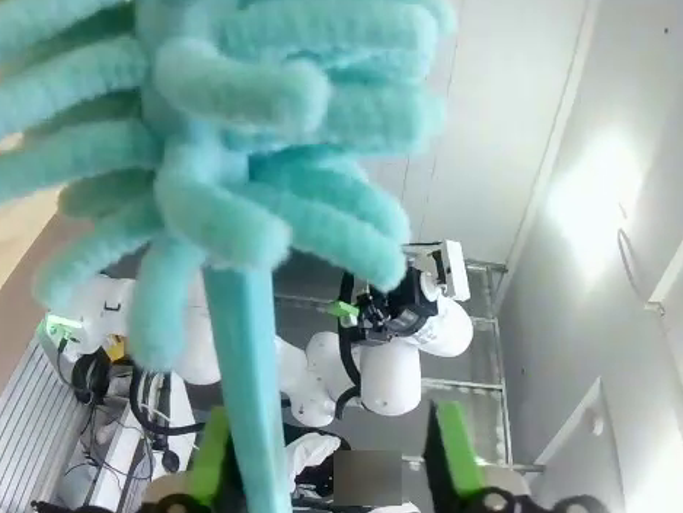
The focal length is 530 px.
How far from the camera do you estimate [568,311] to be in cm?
286.2

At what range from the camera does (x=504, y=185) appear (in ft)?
12.045

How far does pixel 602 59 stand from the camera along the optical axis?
103.28 inches

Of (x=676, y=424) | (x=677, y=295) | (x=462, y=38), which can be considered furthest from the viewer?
(x=462, y=38)

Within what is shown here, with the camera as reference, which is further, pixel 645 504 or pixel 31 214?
pixel 645 504

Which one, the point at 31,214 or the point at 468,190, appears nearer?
the point at 31,214

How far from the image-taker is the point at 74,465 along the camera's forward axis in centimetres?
105.5

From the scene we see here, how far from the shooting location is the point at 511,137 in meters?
3.409

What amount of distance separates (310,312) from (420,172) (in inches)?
50.94

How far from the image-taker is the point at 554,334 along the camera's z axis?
9.932 ft

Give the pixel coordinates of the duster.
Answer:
(211,124)

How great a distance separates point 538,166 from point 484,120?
0.520 metres

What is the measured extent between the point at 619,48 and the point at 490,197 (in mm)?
1568

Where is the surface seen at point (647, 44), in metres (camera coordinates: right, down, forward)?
(1.475, -1.046, 2.120)

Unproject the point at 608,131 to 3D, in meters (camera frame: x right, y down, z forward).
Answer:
(1.438, -0.690, 2.562)

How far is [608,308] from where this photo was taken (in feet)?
7.909

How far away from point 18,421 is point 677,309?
7.276 ft

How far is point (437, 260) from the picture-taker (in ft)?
2.241
